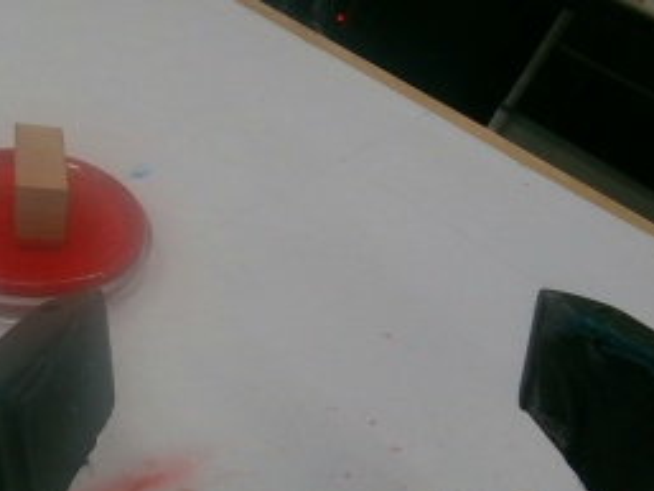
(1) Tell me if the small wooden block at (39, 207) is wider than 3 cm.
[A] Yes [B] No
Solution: B
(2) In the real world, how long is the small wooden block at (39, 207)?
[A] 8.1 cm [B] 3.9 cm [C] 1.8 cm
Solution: B
